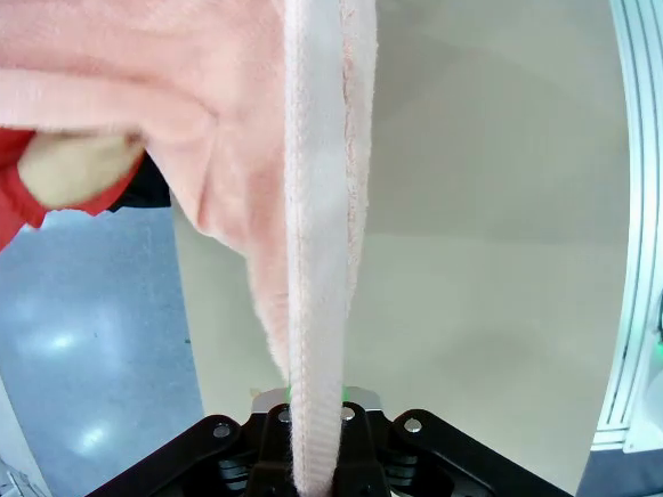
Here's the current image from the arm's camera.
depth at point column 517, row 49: 0.397 m
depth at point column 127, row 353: 1.843 m
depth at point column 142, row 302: 1.739 m
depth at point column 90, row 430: 2.105 m
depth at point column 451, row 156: 0.445 m
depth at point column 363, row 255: 0.496 m
